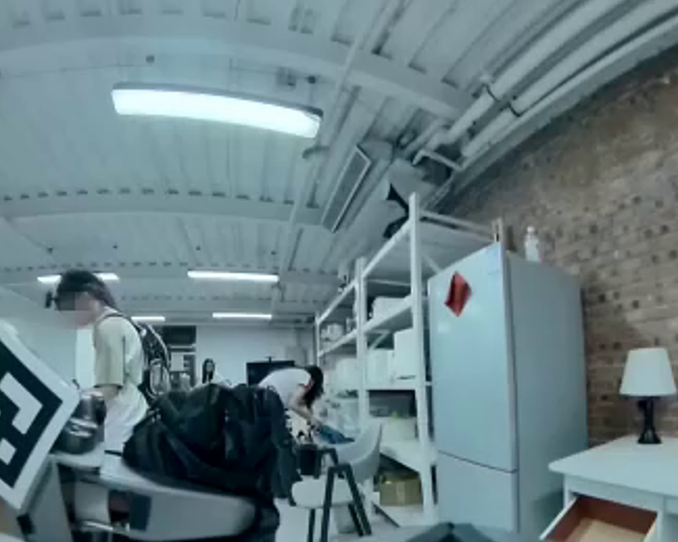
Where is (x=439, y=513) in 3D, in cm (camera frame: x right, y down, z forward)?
(40.5, 114.3, 115.0)

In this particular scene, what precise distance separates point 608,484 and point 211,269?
4770 mm

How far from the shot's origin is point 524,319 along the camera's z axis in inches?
39.72

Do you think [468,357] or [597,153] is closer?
[468,357]

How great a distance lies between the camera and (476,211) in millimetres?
2254

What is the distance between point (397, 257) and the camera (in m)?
2.13

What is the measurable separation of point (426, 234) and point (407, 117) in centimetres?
113.1

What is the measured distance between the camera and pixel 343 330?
11.234ft

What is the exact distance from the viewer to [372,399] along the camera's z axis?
224.9 cm

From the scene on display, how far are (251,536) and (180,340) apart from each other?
6123 millimetres

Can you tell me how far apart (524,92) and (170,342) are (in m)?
5.98

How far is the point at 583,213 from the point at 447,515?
1684mm

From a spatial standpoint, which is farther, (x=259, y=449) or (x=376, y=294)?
(x=376, y=294)

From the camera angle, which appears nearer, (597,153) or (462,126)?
(597,153)

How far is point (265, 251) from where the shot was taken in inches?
186.76

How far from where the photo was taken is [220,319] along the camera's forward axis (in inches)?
227.03

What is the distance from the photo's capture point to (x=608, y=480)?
0.47 m

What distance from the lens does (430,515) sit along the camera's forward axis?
118.9cm

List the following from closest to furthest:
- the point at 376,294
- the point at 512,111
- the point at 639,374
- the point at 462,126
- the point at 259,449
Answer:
the point at 259,449, the point at 639,374, the point at 512,111, the point at 462,126, the point at 376,294

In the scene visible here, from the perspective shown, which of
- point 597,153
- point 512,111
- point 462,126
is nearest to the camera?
point 597,153

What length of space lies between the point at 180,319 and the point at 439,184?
15.950 ft

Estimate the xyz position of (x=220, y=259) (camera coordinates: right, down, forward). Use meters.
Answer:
(-1.748, -0.208, 4.976)

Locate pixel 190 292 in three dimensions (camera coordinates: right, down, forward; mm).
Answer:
(-2502, 275, 5577)
